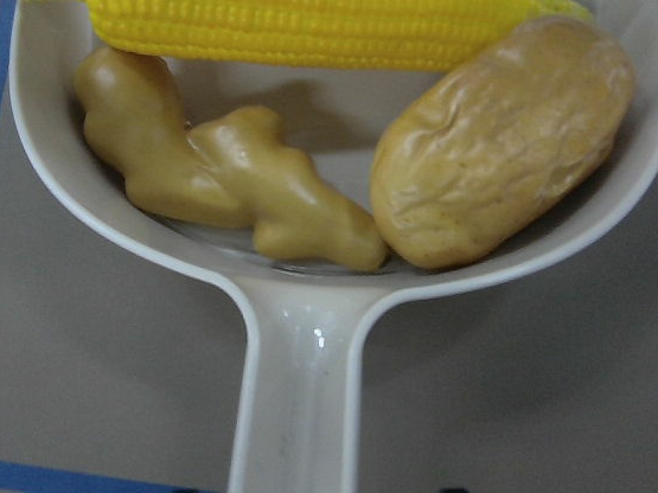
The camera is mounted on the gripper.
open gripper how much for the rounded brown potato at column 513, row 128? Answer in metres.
0.050 metres
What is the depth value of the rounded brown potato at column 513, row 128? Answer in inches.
6.3 inches
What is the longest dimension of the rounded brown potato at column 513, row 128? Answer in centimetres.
8.9 centimetres
